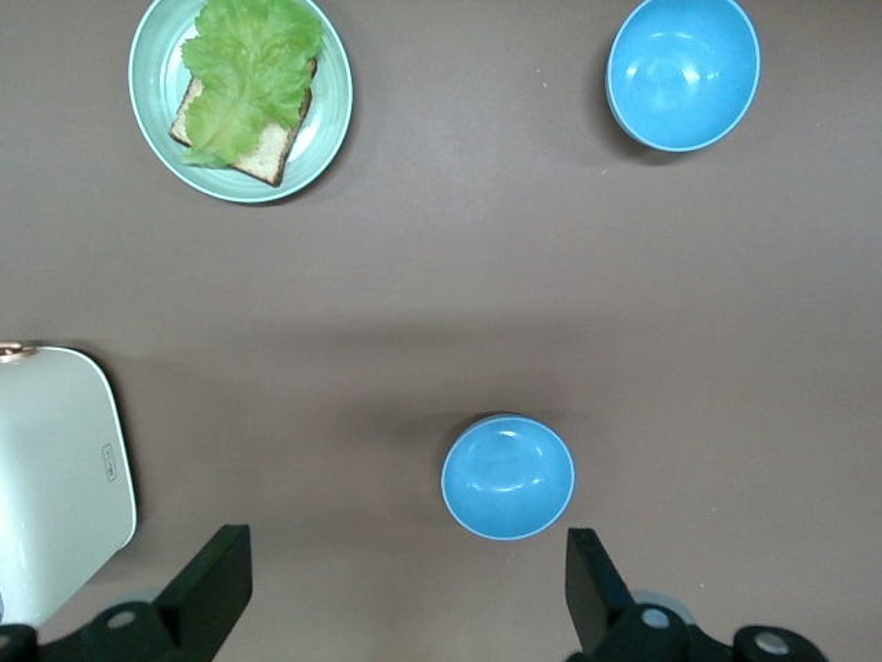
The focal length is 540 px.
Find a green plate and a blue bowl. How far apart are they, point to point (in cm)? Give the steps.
Green plate: pixel (157, 72), depth ≈ 48.1 cm
Blue bowl: pixel (684, 58), depth ≈ 49.6 cm
Gap across the image ≈ 48.6 cm
Depth gap = 49.6 - 48.1 = 1.5 cm
Distance = √(gap across the image² + depth gap²) = √(48.6² + 1.5²) = 48.6 cm
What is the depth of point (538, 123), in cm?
51.4
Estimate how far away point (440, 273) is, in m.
0.541
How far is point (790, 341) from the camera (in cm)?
56.6
